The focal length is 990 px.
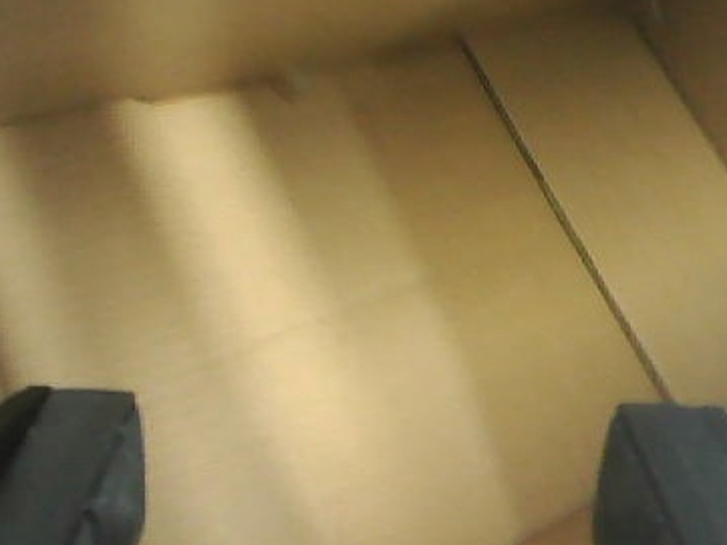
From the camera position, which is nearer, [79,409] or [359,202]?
[79,409]

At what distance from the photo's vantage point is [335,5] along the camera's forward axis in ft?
1.33

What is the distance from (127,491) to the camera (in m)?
0.12

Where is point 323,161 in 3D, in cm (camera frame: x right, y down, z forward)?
(-1.8, -5.0, 44.5)

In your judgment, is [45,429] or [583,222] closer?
[45,429]

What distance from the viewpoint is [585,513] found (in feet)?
1.33

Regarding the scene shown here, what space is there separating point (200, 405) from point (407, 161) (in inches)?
6.15

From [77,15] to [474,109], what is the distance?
0.705 feet

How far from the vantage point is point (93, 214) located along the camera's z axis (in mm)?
392

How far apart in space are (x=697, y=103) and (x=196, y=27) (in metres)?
0.29

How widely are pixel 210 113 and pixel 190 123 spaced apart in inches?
0.43

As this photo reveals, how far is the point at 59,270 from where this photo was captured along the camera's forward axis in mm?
378

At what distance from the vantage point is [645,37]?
1.800 feet

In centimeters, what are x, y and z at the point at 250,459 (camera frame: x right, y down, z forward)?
(-4.3, 7.1, 38.0)

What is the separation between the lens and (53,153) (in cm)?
39.5

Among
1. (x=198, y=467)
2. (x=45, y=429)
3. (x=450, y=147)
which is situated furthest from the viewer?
(x=450, y=147)

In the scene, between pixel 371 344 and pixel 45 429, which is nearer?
pixel 45 429

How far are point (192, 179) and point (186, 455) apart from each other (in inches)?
4.56

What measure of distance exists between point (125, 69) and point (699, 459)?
32.2 centimetres

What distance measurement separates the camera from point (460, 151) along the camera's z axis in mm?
478

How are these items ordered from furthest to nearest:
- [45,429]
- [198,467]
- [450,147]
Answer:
1. [450,147]
2. [198,467]
3. [45,429]

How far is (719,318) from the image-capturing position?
48.7 centimetres

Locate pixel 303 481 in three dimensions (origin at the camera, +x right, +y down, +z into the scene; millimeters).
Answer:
(-23, 81, 385)
